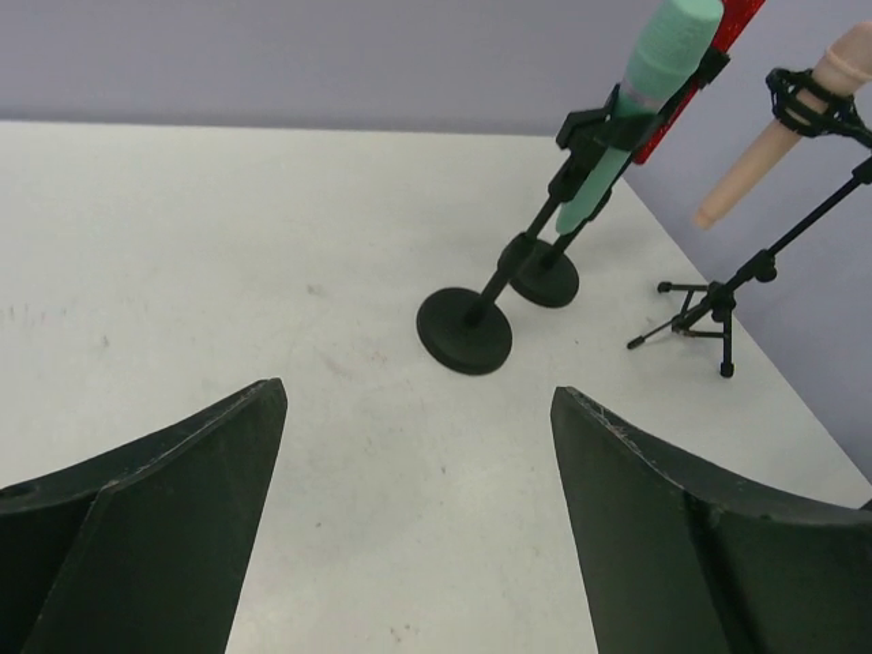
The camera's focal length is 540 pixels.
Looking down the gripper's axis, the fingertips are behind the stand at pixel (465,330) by 11.2 inches.
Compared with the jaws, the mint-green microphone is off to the right.
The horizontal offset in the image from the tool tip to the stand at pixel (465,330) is 1.4 inches to the right.
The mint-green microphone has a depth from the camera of 13.4 inches.
